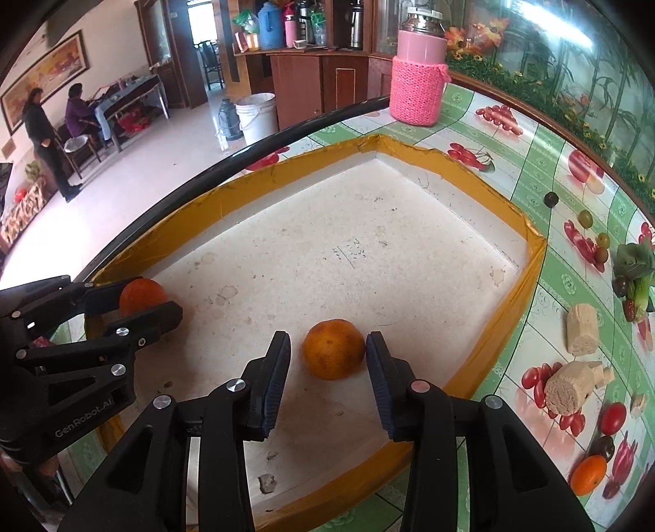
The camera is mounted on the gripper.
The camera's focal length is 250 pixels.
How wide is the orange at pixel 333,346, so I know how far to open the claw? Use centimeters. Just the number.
2.9
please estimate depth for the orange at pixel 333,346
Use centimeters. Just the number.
10.4
